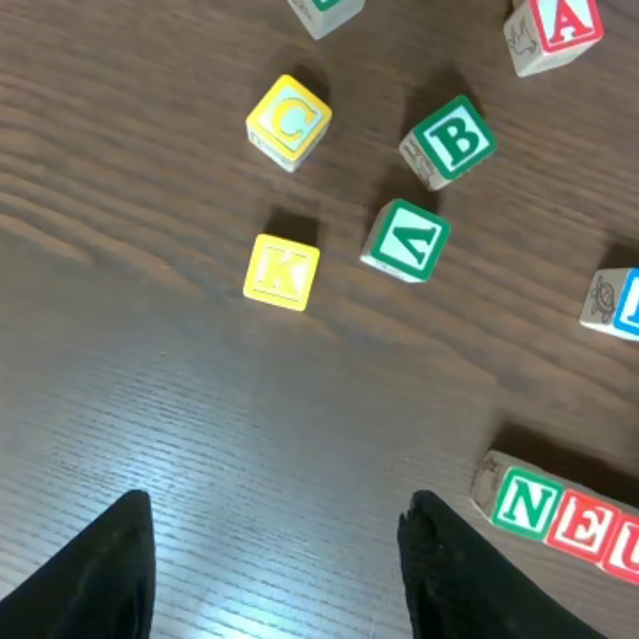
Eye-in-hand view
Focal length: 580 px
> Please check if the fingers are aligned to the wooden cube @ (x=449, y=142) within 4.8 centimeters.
No
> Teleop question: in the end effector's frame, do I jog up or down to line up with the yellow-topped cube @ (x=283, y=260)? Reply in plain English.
In the gripper's frame, pointing straight at the yellow-topped cube @ (x=283, y=260) requires the gripper to move down.
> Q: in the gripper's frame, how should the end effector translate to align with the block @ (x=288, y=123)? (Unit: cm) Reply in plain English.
The sideways and vertical offset from the gripper's axis to the block @ (x=288, y=123) is 0.7 centimeters right and 3.7 centimeters up.
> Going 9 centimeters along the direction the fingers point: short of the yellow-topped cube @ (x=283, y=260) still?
Yes
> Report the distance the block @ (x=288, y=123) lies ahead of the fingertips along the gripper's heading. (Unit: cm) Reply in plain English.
Moving straight along its axis, the tool tip reaches the level of the block @ (x=288, y=123) after 20.7 centimeters.
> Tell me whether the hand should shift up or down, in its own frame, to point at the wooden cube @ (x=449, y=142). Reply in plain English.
To aim directly at the wooden cube @ (x=449, y=142), the end effector must shift, in its own frame, up.
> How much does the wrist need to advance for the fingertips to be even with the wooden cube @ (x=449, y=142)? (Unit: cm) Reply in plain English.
Measured along the approach axis, the fingertips are short of the wooden cube @ (x=449, y=142) by 20.5 centimeters.
